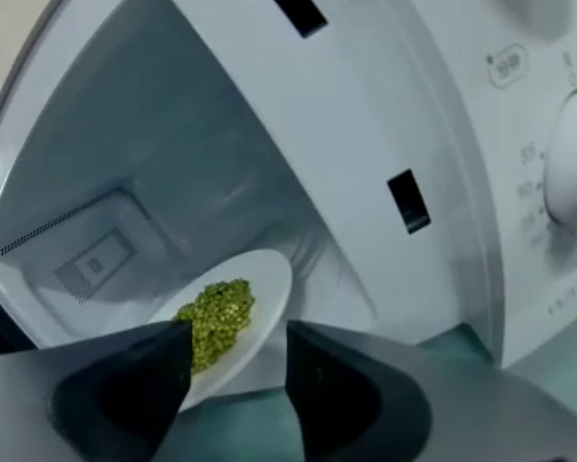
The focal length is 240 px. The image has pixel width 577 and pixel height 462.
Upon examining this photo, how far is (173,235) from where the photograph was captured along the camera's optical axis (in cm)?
40.2

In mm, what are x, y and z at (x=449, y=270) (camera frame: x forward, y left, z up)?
(99, -70, -18)

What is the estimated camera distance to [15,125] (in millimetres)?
68

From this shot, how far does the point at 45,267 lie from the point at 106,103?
0.732 ft

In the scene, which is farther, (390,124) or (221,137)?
(221,137)

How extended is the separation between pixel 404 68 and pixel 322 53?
25mm

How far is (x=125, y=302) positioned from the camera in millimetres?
279

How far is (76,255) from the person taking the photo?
0.800ft

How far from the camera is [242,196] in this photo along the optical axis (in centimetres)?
37.5

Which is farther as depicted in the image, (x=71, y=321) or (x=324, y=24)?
(x=71, y=321)

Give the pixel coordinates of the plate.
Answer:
(260, 308)

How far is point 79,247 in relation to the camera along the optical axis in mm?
251

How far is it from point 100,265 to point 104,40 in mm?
319

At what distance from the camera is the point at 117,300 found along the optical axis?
0.274 m

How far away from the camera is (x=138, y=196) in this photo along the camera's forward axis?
1.190 feet

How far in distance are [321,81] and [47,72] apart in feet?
0.389

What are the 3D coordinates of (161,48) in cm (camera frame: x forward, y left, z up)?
(9.6, 6.5, 9.9)

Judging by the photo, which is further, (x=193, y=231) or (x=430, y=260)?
(x=193, y=231)
